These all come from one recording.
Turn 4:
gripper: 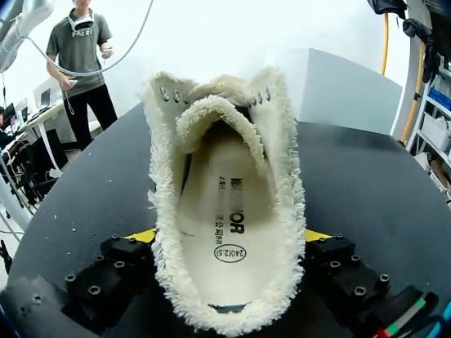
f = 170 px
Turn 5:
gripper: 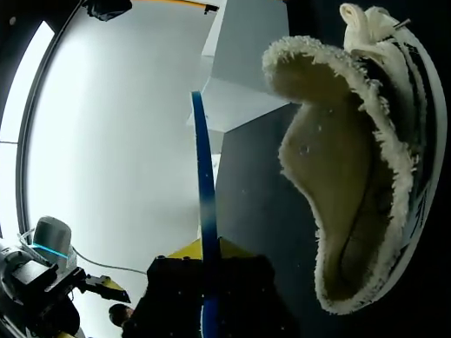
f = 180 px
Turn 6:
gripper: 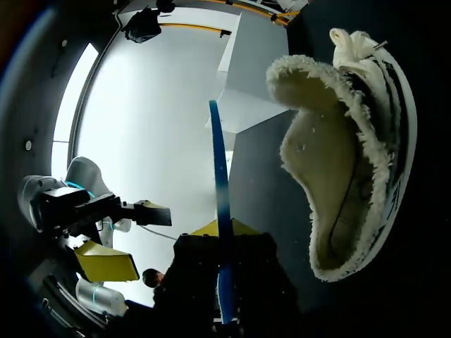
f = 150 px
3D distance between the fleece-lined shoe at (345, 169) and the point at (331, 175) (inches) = 0.9
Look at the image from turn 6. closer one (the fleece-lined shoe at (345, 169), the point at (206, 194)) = fleece-lined shoe at (345, 169)
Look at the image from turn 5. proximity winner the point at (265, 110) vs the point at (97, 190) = point at (265, 110)
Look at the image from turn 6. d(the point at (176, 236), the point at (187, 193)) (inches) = 21.7
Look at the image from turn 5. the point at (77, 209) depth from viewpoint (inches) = 47.5
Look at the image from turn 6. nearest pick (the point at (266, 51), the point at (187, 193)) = point at (266, 51)
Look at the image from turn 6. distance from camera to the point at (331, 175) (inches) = 4.4
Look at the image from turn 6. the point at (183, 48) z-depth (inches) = 47.9
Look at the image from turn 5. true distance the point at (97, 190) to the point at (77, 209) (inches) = 11.8
